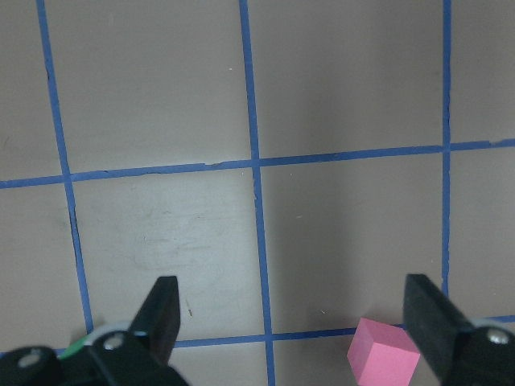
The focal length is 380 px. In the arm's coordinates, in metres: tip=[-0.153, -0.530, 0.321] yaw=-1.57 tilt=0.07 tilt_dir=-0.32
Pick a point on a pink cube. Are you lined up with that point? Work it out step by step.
Pink cube: at (383, 355)
Spot straight below the gripper: (273, 187)
Offset right in the picture ~ 0.128 m
Offset up in the picture ~ -0.196 m
Picture right, in the arm's axes = (cos(yaw), sin(yaw)) = (cos(-1.57), sin(-1.57)) = (0.001, -1.000)
Picture up, in the arm's axes = (-sin(yaw), cos(yaw)) = (1.000, 0.001)
Move = offset right * picture right + offset up * picture up = 0.128 * (0.001, -1.000) + (-0.196) * (1.000, 0.001) = (-0.196, -0.128) m
Goal = tip + move = (-0.153, -0.530) + (-0.196, -0.128) = (-0.349, -0.658) m
Distance to move = sqrt((-0.196)**2 + (-0.128)**2) = 0.234 m
Lined up (within 0.02 m)? 0.234 >= 0.02, so no
